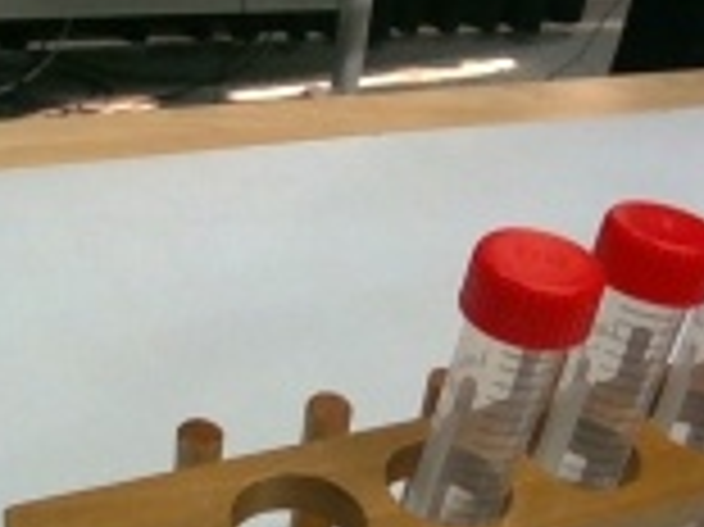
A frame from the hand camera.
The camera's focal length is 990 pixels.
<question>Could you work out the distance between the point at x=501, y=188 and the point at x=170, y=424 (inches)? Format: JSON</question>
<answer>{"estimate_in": 9.4}</answer>
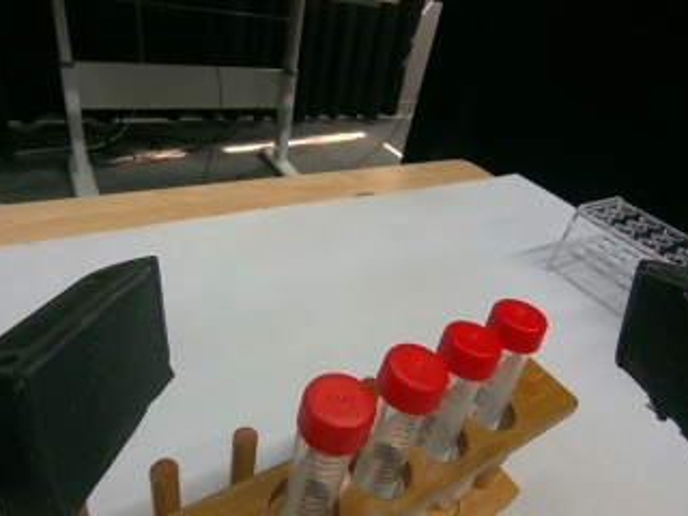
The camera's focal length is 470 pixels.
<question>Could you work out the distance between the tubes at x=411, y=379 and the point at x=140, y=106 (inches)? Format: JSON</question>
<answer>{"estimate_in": 67.9}</answer>
